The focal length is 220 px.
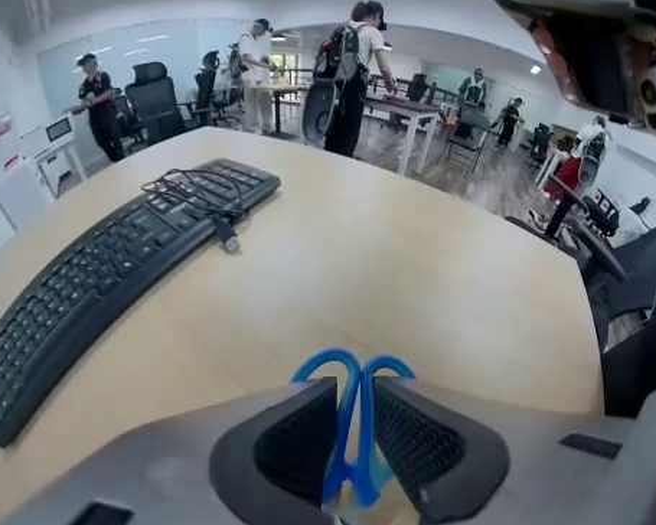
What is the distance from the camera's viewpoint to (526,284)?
19.4cm

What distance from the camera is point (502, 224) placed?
0.916 feet

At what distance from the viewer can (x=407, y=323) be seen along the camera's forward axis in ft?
0.533

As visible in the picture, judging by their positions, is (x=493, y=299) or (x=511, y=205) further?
(x=511, y=205)

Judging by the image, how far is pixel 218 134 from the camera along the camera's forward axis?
1.718 feet

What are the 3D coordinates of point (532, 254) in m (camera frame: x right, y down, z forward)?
(0.289, -0.015, 0.234)

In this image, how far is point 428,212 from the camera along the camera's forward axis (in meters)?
0.281

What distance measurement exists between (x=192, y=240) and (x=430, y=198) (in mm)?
324

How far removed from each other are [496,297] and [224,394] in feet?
0.821

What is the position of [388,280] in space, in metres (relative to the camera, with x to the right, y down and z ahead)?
(0.055, 0.016, 0.194)

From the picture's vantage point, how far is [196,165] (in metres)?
0.371

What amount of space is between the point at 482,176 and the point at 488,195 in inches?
26.76

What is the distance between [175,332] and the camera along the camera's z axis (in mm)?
149

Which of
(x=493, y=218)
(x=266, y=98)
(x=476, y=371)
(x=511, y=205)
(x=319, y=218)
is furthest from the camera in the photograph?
(x=266, y=98)

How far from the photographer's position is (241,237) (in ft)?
0.746

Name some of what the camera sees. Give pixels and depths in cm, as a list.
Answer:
- blue scissors (325, 367): 14.3 cm

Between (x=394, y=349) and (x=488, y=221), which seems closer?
(x=394, y=349)

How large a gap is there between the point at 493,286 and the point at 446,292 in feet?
0.211
